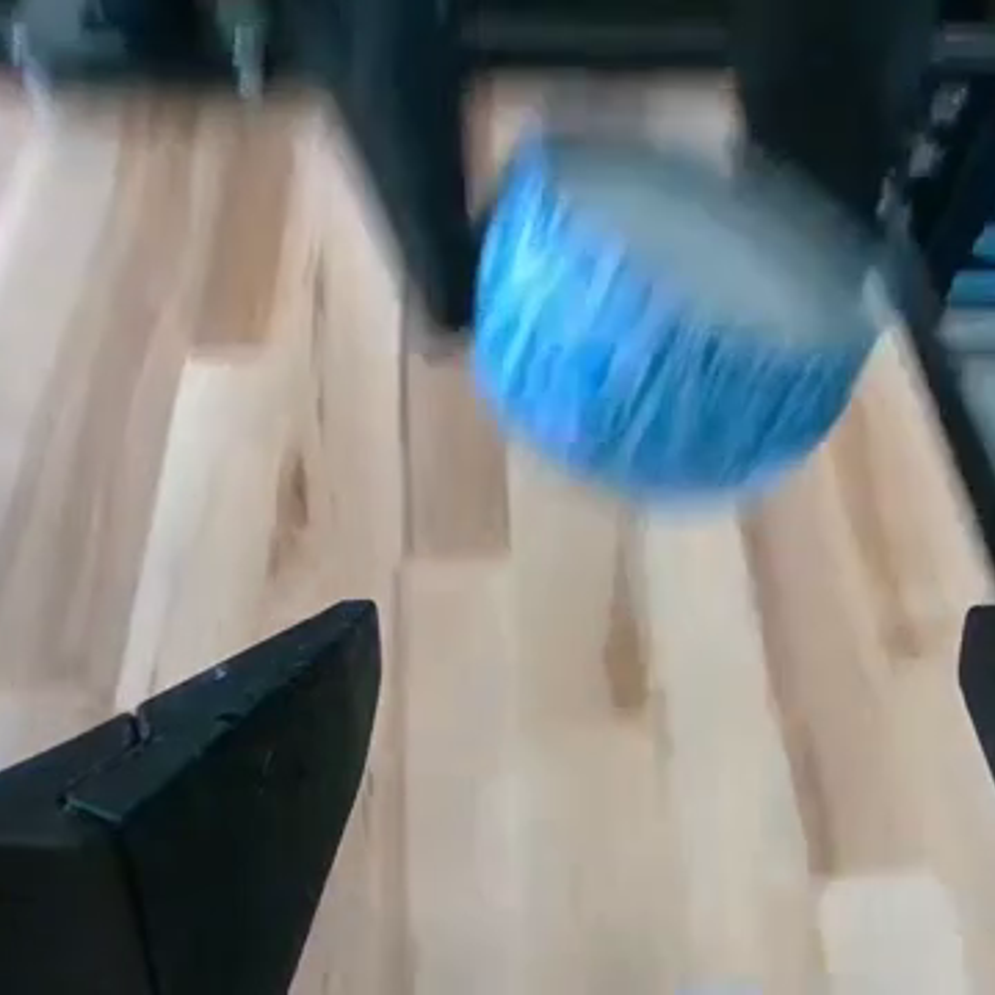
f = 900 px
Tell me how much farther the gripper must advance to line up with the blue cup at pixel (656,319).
Approx. 1.2 centimetres.
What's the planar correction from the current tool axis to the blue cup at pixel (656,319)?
Left: 0.2 centimetres, then up: 4.0 centimetres.
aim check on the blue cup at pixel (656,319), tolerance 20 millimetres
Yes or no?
No.
